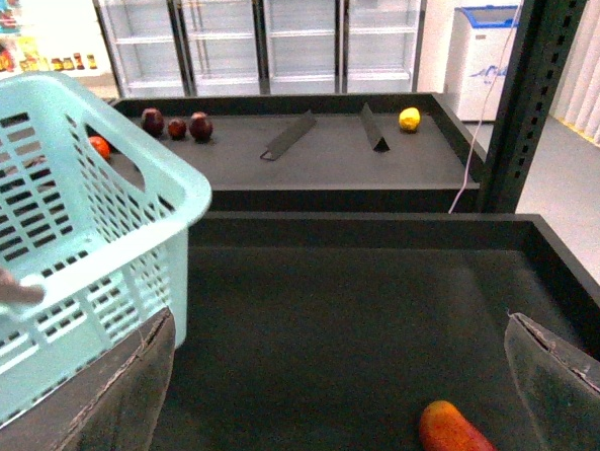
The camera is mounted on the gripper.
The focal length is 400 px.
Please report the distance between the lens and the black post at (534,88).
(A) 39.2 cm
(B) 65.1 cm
(B) 65.1 cm

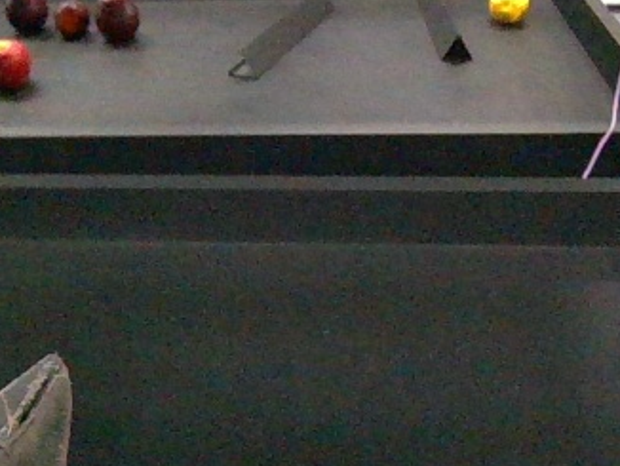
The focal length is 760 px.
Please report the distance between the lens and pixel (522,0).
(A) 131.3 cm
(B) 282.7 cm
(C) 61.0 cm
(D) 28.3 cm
(A) 131.3 cm

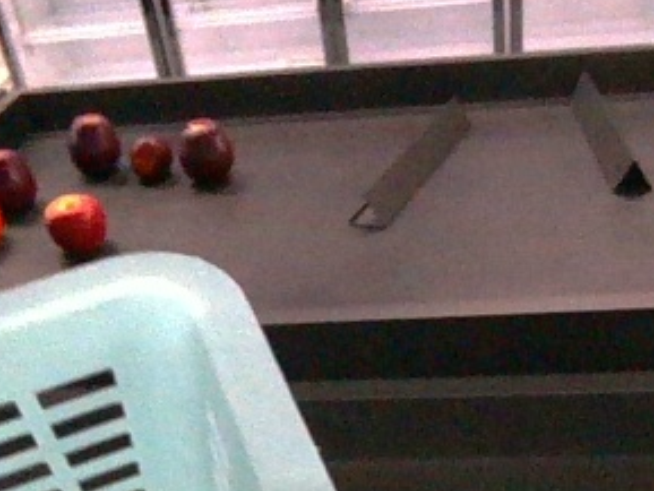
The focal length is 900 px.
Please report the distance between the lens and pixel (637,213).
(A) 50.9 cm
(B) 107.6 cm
(B) 107.6 cm

